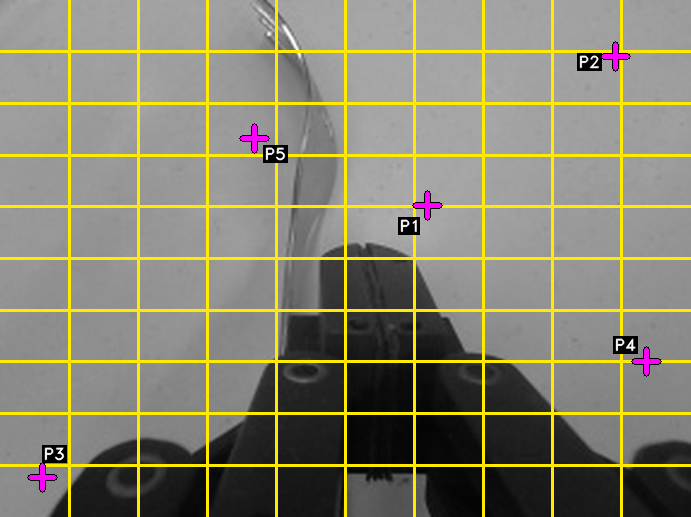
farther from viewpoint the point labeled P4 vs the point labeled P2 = the point labeled P2
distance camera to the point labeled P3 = 108 millimetres
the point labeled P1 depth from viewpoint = 132 millimetres
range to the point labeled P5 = 137 millimetres
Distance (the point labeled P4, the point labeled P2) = 84 millimetres
